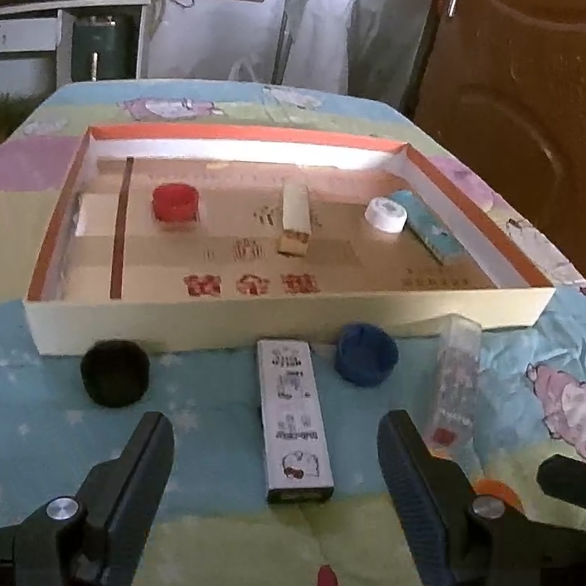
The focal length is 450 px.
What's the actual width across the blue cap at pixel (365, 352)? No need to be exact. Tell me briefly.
The blue cap at pixel (365, 352) measures 30mm across.
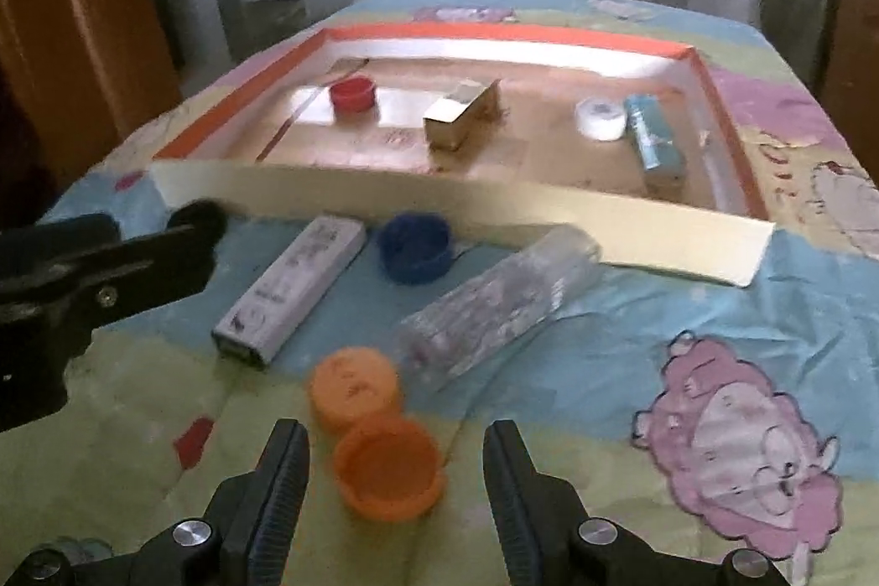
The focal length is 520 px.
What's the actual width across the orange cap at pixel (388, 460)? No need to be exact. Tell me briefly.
The orange cap at pixel (388, 460) measures 30mm across.
